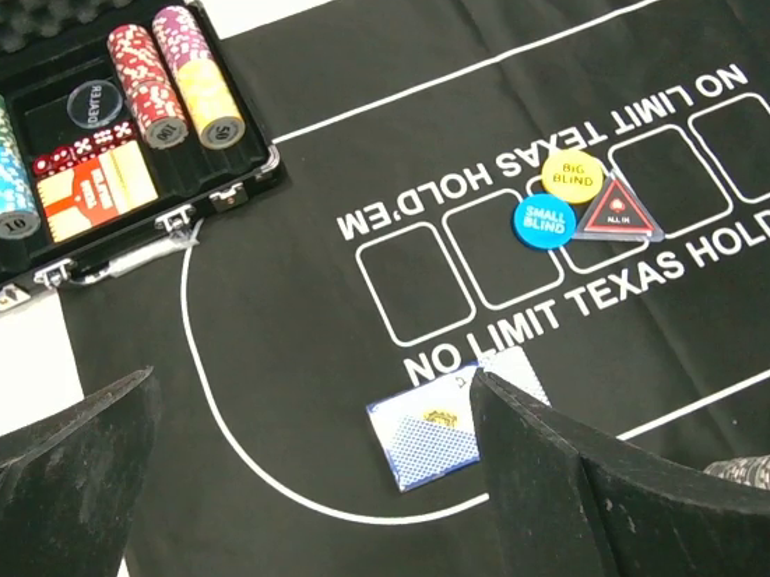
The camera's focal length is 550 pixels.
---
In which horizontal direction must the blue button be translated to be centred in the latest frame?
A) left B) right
A
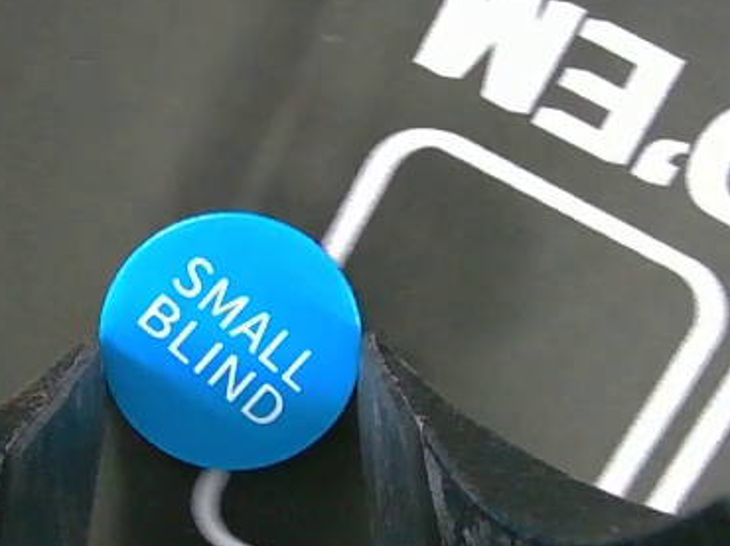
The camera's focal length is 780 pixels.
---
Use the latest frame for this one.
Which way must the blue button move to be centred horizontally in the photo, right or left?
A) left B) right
B
